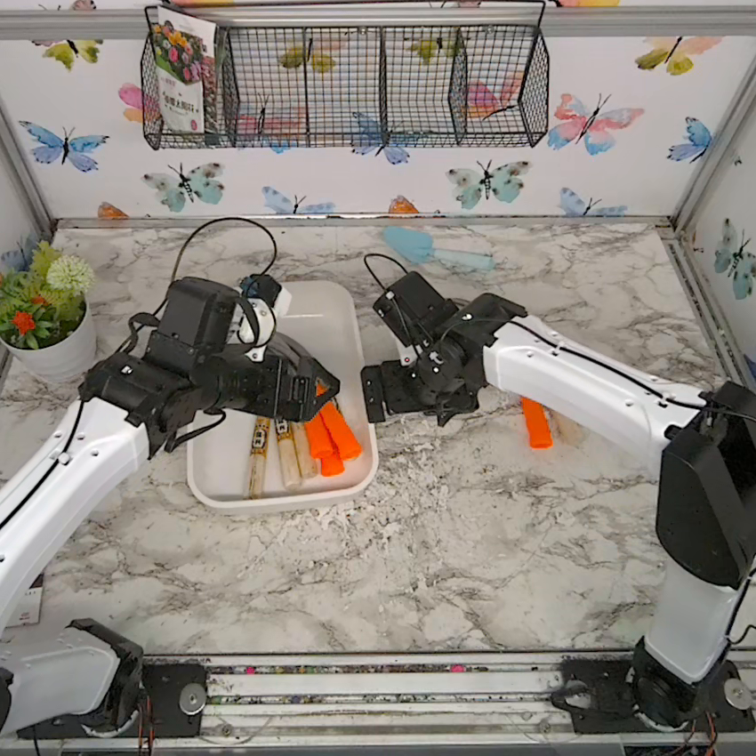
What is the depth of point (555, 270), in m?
1.162
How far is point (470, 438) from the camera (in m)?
0.964
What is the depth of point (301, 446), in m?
0.933
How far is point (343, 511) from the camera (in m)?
0.894
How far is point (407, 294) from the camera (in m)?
0.703
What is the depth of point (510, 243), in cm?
120.9
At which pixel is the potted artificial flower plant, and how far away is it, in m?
(41, 317), 0.916 m
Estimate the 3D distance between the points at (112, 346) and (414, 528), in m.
0.543
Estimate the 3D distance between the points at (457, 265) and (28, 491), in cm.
83.7
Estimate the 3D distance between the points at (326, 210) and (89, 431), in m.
0.823
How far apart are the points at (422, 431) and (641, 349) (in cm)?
38.6
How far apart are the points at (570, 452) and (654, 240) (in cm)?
47.7
